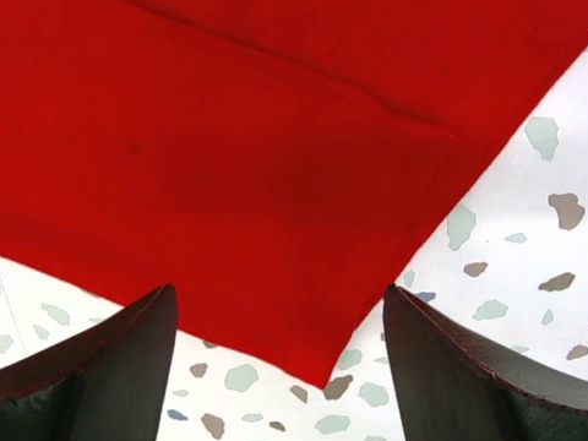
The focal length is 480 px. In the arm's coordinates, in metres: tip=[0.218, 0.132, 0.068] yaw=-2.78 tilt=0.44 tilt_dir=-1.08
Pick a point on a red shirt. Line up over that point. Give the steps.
Red shirt: at (316, 361)
Going straight down, the gripper lands at: (288, 222)
Offset right in the picture ≈ 0.014 m
Offset up in the picture ≈ -0.075 m
Picture right, in the arm's axes = (cos(yaw), sin(yaw)) = (cos(-2.78), sin(-2.78)) = (-0.935, -0.354)
Picture up, in the arm's axes = (-sin(yaw), cos(yaw)) = (0.354, -0.935)
Move = offset right · picture right + offset up · picture up = 0.014 · (-0.935, -0.354) + (-0.075) · (0.354, -0.935) = (-0.040, 0.065) m
Goal = tip + move = (0.218, 0.132) + (-0.040, 0.065) = (0.178, 0.197) m
Length of the move = √((-0.040)² + 0.065²) = 0.076 m
Lined up before the move (within 0.02 m)? 0.076 ≥ 0.02, so no
